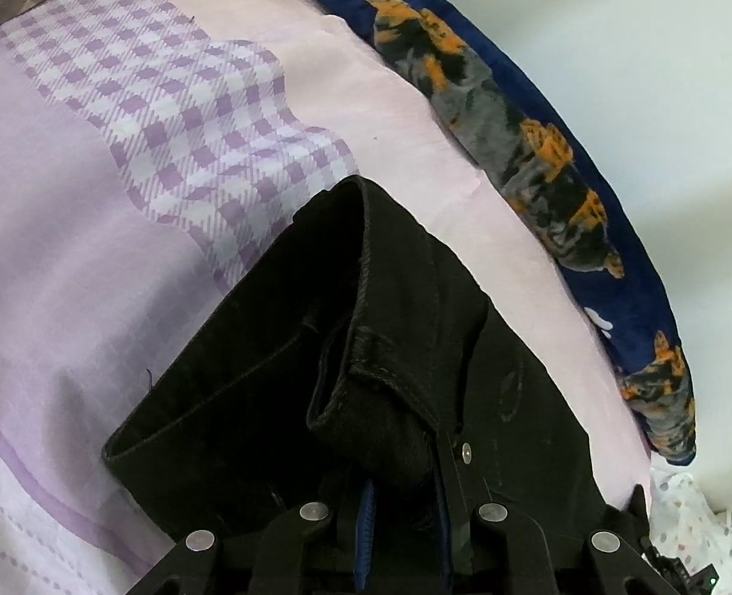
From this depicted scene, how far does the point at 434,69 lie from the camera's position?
34.1 cm

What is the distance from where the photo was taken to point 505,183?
402 mm

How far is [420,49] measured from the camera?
0.33 meters

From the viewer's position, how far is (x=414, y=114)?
34.4 centimetres

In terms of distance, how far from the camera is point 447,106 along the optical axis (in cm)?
36.0

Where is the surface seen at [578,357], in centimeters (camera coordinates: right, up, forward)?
(27.4, -7.2, 42.4)

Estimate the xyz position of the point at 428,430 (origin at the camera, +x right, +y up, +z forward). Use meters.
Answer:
(0.018, -0.038, 0.102)

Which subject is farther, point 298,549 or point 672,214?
point 672,214

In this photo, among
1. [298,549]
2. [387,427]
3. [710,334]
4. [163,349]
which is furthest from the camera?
[710,334]

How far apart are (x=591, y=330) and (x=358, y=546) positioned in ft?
1.76

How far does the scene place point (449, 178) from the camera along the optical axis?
34.5cm

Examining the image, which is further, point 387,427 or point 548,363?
point 548,363

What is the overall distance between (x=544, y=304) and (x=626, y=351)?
22.0 cm

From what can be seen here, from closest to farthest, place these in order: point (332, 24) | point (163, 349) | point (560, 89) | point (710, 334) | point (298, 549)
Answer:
point (298, 549)
point (163, 349)
point (332, 24)
point (560, 89)
point (710, 334)

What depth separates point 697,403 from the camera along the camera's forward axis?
1.945 ft

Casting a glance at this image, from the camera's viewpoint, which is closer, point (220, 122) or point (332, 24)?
point (220, 122)

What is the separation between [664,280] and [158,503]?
72.7 centimetres

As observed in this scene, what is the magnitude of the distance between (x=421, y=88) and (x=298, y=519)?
0.40 meters

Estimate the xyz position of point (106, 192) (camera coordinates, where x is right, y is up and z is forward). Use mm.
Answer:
(-125, 54, 143)

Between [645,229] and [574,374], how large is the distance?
0.29 m

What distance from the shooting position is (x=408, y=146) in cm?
31.7

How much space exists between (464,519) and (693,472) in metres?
1.26

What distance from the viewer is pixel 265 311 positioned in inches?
5.69
